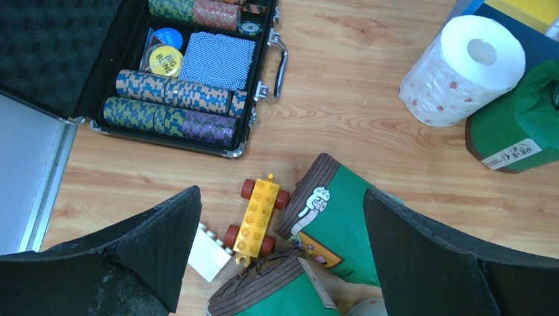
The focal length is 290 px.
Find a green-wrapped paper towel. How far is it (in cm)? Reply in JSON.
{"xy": [513, 128], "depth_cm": 34.4}
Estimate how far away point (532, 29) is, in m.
0.350
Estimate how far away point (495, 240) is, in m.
0.401
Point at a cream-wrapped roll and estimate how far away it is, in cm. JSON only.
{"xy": [467, 70], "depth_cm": 34.2}
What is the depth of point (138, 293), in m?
0.082
